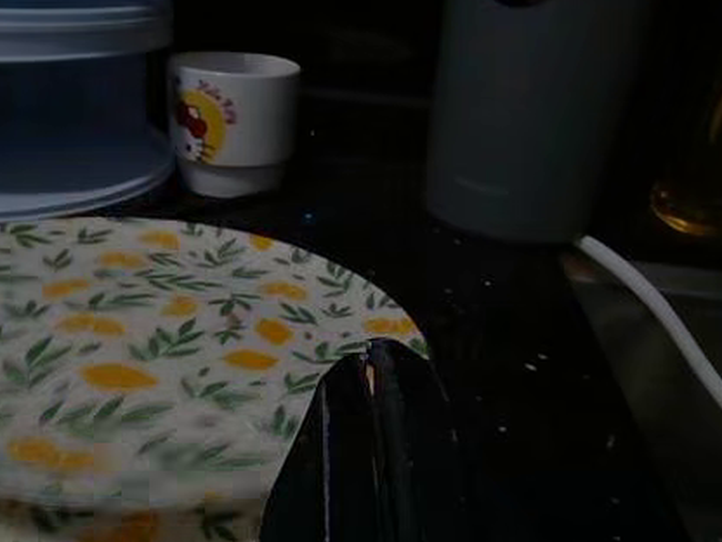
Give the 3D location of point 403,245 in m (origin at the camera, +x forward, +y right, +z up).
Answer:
(0.419, 0.024, 0.015)

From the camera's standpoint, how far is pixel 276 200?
458 millimetres

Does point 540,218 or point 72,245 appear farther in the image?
point 540,218

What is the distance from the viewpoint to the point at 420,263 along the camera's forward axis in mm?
400

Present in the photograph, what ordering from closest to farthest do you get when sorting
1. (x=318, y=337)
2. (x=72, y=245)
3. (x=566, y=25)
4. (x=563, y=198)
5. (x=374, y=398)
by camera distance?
(x=374, y=398)
(x=318, y=337)
(x=72, y=245)
(x=566, y=25)
(x=563, y=198)

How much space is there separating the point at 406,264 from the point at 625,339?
153 mm

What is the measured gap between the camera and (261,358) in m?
0.239

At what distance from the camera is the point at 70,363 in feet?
0.748

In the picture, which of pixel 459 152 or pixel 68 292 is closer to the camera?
pixel 68 292

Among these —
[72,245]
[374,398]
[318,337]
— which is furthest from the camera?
[72,245]

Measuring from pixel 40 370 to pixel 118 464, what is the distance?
0.192ft

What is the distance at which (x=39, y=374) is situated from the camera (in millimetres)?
221

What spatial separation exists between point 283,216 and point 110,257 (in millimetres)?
156

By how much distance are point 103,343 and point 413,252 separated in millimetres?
212

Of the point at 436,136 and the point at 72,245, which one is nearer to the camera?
the point at 72,245

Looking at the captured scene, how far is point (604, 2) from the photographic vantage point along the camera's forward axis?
1.204 ft

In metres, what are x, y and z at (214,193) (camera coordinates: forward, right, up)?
(0.446, -0.094, 0.049)

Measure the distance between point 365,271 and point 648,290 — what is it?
0.608 feet

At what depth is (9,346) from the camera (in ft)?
0.781

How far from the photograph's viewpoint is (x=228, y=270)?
0.962 ft

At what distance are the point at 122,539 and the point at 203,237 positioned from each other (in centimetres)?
16.0

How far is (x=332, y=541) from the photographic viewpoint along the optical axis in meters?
0.069

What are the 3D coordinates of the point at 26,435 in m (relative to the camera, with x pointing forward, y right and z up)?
(0.189, -0.092, -0.045)
